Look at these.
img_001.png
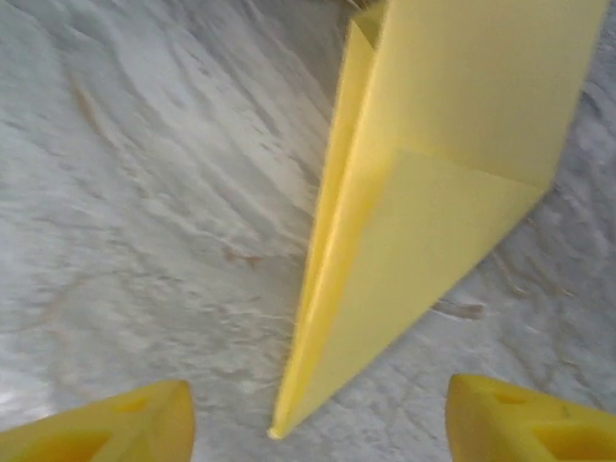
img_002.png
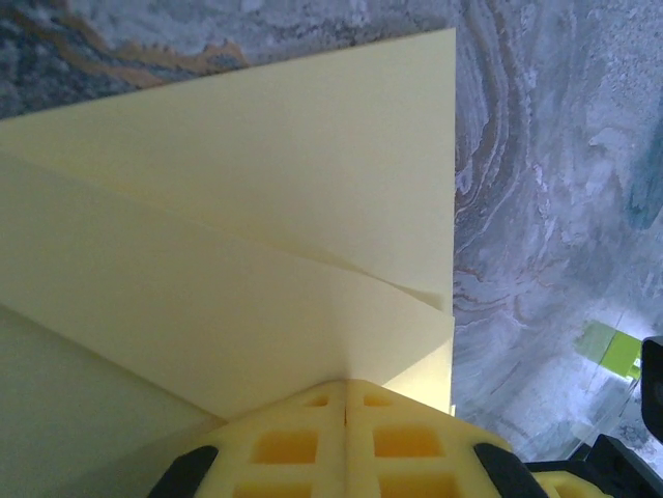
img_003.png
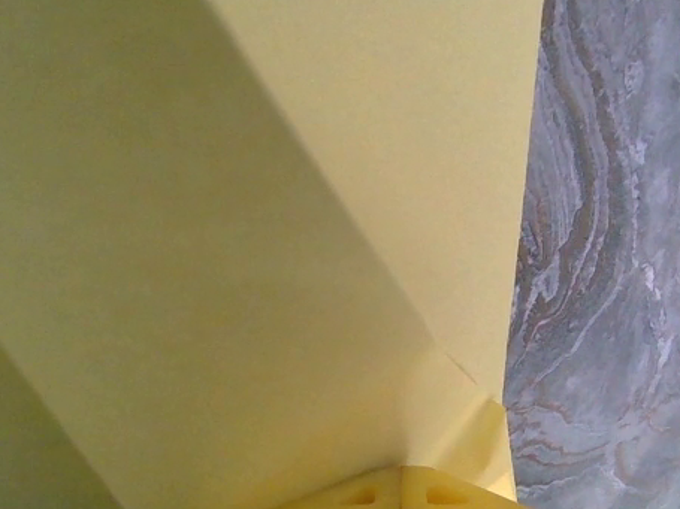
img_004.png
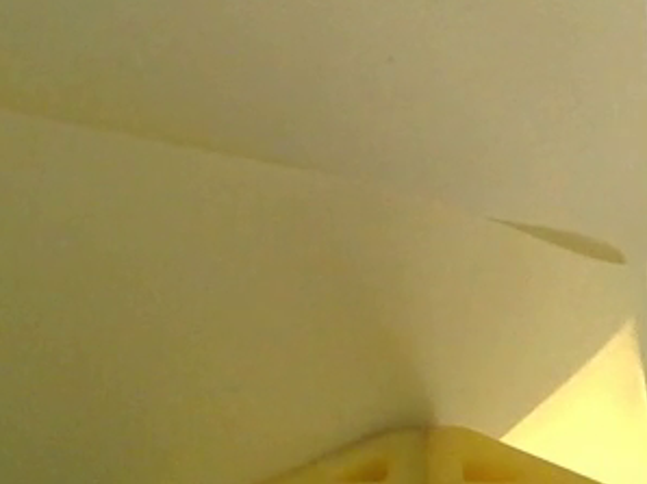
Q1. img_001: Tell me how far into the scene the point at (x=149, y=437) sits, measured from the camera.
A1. 74 mm

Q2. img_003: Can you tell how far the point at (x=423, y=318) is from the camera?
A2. 83 mm

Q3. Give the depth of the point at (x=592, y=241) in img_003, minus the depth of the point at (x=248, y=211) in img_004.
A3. 38 mm

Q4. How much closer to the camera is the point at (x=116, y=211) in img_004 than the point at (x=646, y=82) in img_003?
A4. 39 mm

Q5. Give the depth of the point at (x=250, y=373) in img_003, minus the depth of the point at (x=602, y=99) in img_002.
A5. -67 mm

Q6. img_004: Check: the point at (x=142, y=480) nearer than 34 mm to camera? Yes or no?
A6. no

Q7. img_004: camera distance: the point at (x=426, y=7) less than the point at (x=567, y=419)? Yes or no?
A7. yes

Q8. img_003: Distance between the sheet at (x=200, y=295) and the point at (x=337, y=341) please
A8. 20 mm

